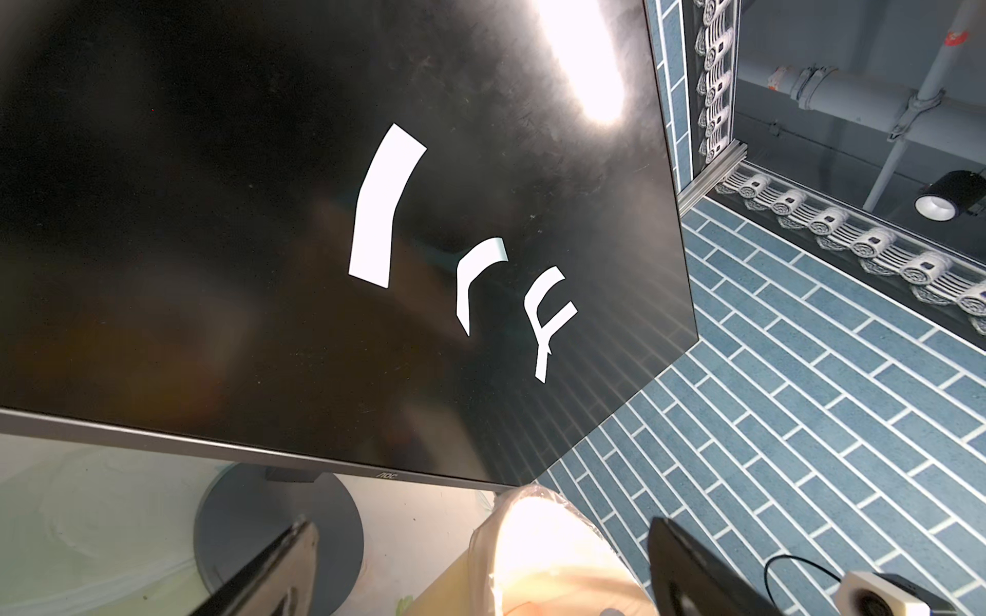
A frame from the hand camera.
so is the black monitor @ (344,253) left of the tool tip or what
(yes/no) yes
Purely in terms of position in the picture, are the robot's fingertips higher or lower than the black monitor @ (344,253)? The robot's fingertips are lower in the picture.
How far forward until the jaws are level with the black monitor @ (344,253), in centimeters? I'd say 12.2 centimeters.
